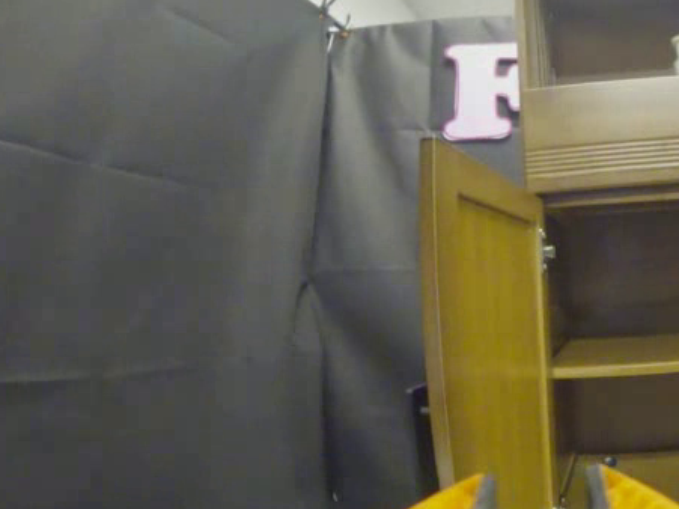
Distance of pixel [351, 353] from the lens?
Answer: 910 millimetres.
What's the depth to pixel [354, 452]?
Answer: 912 millimetres.
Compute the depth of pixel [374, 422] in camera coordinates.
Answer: 897 millimetres.
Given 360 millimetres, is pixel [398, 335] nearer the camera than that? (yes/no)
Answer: No.
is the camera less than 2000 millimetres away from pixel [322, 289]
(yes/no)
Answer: Yes.
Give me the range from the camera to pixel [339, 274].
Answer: 925 millimetres.
